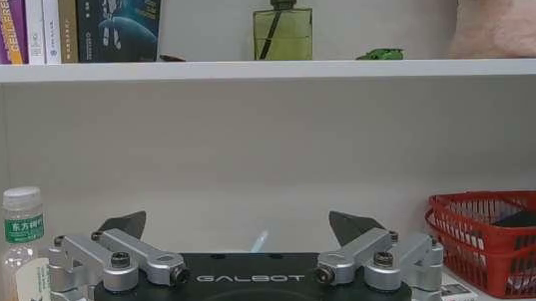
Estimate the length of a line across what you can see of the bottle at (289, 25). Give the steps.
Actual size ~ 8.7 cm
Edges: (254, 25), (311, 25)
Size in pixels = 311 - 254 = 57 px
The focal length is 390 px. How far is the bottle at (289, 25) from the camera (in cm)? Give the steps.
Distance = focal length * actual size / size in pixels = 390 * 8.7 / 57 = 59.5 cm
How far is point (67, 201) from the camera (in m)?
0.66
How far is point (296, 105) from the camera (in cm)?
67.6
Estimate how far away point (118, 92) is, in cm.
64.8
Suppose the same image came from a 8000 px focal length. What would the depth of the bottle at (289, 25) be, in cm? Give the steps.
Distance = focal length * actual size / size in pixels = 8000 * 8.7 / 57 = 1221.1 cm
